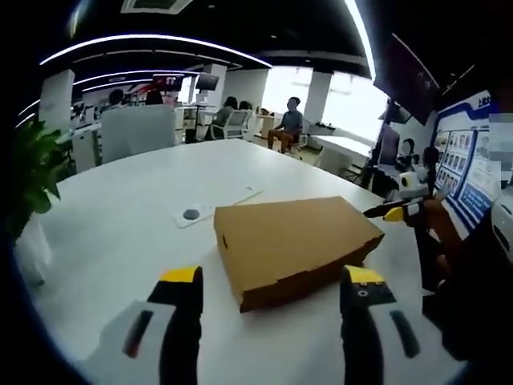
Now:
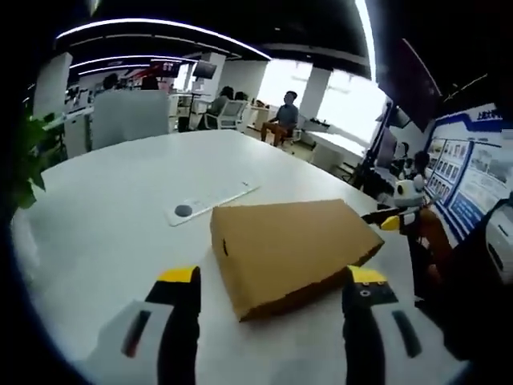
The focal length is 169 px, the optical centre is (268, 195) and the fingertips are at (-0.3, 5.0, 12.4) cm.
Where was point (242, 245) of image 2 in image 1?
[240, 238]
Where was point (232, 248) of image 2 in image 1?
[232, 243]
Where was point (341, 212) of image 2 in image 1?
[339, 207]
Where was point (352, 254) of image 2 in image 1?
[351, 245]
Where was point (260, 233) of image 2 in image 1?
[258, 228]
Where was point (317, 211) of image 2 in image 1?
[315, 207]
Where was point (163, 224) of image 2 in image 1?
[170, 228]
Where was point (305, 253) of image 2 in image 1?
[301, 244]
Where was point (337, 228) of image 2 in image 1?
[334, 222]
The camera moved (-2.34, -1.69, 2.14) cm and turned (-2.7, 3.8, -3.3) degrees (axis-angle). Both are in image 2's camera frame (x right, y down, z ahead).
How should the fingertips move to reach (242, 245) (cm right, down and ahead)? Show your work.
Match in image 1: (240, 238)
Lens distortion: small
Corrected for the turn = (240, 238) rotated by (2.7, -3.8, 3.3) degrees = (226, 228)
Shift in y = 228 - 245 = -17 px
Pixels from centre = 228 - 195 = 33 px
Depth = (focal length * move down - pixels from centre * move ahead) / shift = (169 * (-1.69) - 33 * 2.14) / (-17) = (-285.61 - 70.62) / (-17) = -356.23 / (-17) = 21.0 cm
Right of the camera ~ -3.4 cm
Down from the camera ~ 6.5 cm
Offset = (right, down, depth) - fingertips = (-3.4, 6.5, 21.0) - (-0.3, 5.0, 12.4) = (-3.1, 1.5, 8.6) cm
Between the fingers? no
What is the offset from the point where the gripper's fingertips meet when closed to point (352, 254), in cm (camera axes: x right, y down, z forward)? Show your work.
Match in image 1: (351, 245)
Lens distortion: too large to triangulate
Estimated depth ~ 23.7 cm
Right of the camera ~ 13.5 cm
Down from the camera ~ 9.6 cm
Offset = (right, down, depth) - fingertips = (13.5, 9.6, 23.7) - (-0.3, 5.0, 12.4) = (13.8, 4.6, 11.3) cm
Between the fingers? no
